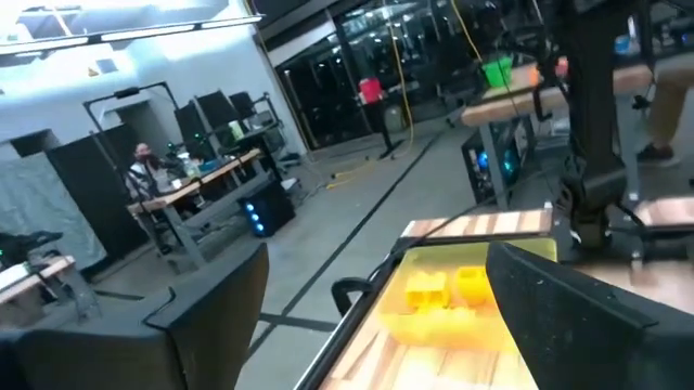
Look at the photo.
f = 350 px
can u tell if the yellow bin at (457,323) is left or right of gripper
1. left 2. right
2
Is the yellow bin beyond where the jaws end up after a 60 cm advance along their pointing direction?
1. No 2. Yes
1
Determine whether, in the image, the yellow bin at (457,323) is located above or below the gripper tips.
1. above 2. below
2
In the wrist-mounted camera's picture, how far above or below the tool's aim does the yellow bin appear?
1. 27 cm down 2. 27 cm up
1
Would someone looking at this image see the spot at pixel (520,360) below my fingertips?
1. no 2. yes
2
